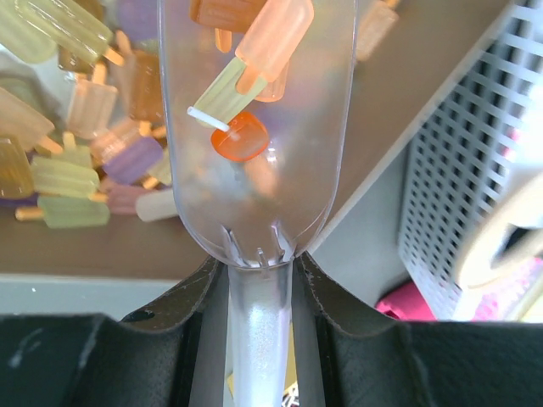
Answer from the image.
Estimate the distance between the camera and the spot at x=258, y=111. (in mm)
Roughly 130 mm.
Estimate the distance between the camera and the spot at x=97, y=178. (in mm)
Roughly 149 mm.
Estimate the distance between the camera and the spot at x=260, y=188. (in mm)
Roughly 129 mm.
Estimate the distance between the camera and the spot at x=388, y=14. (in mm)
Roughly 158 mm.
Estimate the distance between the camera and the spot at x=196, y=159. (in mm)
Roughly 128 mm.
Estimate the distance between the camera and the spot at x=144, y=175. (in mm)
Roughly 162 mm.
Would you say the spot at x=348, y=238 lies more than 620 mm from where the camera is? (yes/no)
no
